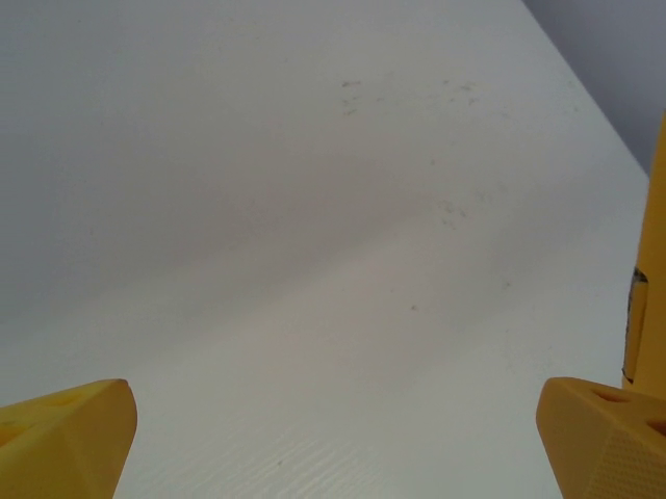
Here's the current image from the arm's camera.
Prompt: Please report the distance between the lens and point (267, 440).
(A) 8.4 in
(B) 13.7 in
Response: A

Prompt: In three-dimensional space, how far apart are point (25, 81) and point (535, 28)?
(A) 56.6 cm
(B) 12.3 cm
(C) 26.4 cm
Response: A

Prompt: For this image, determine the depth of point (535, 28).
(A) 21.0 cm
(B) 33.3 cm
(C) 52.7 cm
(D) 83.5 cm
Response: C

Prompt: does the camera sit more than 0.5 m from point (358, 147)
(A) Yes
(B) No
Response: B

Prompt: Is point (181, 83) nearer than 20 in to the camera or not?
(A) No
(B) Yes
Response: B

